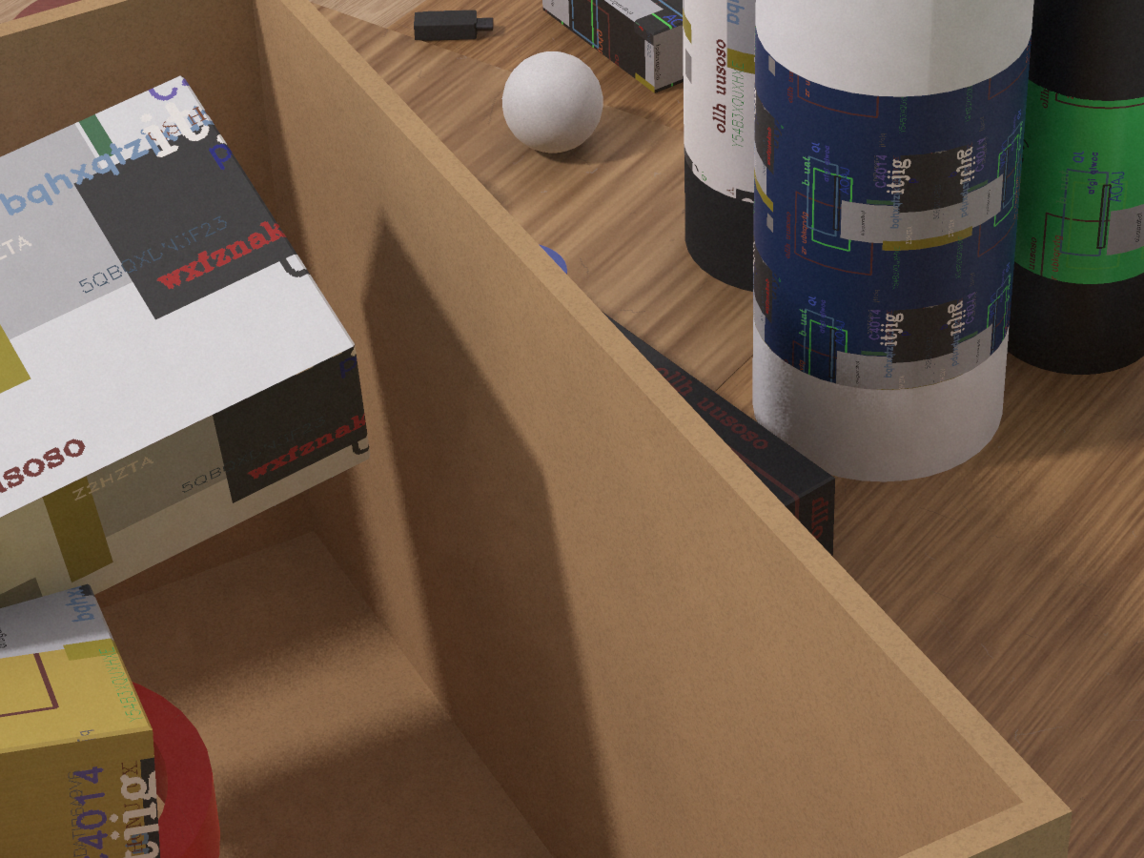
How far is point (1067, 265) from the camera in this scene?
40.05 inches

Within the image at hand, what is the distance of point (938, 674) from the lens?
61.2 cm

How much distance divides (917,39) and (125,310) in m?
0.280

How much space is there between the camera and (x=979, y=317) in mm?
973

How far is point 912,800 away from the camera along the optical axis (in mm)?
629

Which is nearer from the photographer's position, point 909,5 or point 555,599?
point 555,599

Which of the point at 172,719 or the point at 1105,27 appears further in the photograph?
the point at 1105,27

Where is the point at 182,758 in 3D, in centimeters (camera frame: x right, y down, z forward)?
(-10.8, 9.1, 81.3)

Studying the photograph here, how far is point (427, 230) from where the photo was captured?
0.787m

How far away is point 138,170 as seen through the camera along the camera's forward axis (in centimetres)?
76.3

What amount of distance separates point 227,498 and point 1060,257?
372 mm

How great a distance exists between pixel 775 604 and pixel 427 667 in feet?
0.910

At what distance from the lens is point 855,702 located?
0.639m

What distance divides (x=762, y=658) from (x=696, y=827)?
0.296ft

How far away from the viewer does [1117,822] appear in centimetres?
87.7

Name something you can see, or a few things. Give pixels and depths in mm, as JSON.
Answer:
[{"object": "plug", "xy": [449, 25], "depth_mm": 1231}]

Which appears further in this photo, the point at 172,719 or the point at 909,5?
the point at 909,5

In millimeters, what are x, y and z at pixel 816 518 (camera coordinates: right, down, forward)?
(79, 29, 947)
